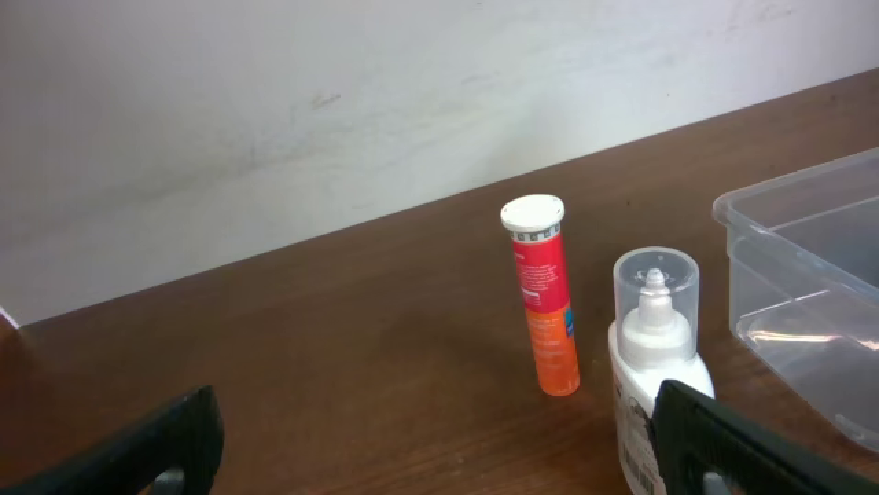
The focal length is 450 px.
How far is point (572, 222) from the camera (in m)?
0.49
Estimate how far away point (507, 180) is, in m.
0.63
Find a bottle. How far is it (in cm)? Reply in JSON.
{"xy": [651, 334], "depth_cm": 17.8}
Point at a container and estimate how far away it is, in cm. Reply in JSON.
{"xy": [532, 213], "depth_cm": 24.1}
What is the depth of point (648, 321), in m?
0.17
